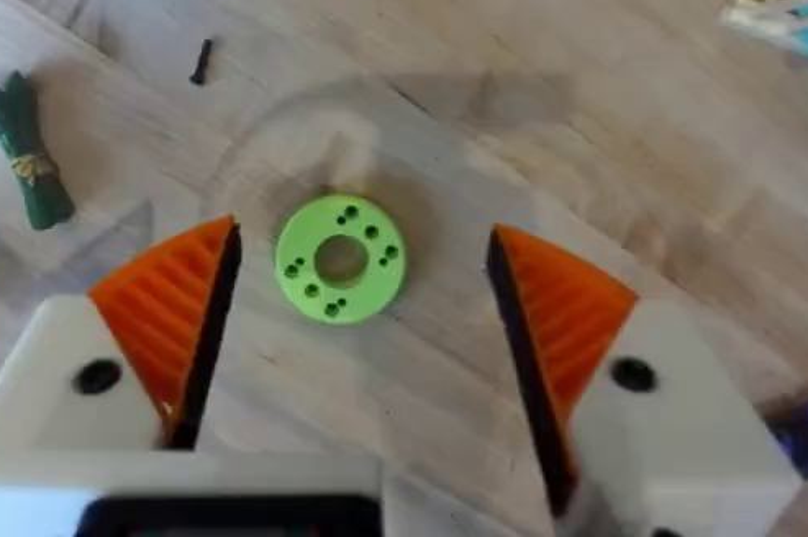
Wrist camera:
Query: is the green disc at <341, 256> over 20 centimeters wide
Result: nope
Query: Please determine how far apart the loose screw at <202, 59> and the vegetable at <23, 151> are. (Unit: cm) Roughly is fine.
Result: That's roughly 13 centimeters.
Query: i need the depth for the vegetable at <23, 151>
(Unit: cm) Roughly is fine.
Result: I'd say 39 centimeters.
